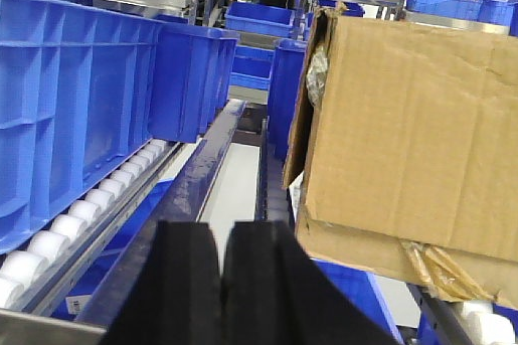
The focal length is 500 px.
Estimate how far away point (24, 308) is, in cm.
30.6
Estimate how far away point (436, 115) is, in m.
0.361
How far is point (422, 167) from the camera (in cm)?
36.6
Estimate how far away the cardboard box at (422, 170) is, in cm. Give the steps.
Actual span ~ 18.8 cm
Opposite edges: (408, 280), (442, 28)
Apparent span = sqrt((442 - 408)**2 + (280 - 28)**2) = 254 px
Depth = focal length * actual span / apparent span = 500 * 18.8 / 254 = 37.0 cm
